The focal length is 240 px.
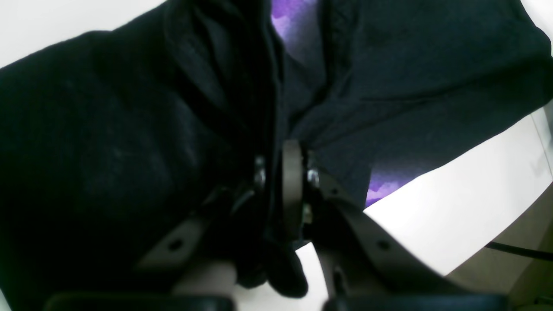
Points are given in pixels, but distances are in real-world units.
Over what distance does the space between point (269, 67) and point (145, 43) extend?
0.215 feet

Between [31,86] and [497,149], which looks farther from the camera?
[497,149]

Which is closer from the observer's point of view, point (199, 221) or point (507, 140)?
point (199, 221)

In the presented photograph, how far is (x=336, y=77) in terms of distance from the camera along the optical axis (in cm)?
13.8

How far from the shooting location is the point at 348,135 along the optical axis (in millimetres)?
140

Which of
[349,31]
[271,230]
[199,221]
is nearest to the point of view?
[199,221]

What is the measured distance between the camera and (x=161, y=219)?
0.120 metres

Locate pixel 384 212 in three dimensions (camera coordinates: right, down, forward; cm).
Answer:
(7.3, 3.9, 16.6)

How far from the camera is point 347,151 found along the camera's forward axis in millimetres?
139

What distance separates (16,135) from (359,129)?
6.94 inches

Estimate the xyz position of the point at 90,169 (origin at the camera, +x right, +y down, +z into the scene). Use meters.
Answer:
(-0.094, 0.006, 0.115)

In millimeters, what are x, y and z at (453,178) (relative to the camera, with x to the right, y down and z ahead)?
(131, 15, 177)

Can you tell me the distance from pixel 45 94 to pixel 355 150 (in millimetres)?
165

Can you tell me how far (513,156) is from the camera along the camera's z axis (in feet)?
0.629

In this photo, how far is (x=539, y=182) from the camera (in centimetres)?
19.6

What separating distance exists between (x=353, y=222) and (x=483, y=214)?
0.588 ft

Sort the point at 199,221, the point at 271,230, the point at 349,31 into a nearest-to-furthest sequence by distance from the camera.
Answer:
the point at 199,221, the point at 271,230, the point at 349,31

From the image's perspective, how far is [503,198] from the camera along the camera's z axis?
18.7 centimetres

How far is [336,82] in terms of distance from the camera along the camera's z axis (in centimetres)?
13.8

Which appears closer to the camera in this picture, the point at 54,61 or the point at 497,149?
the point at 54,61

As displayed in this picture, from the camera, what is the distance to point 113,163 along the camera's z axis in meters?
0.117

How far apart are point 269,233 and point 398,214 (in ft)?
0.361
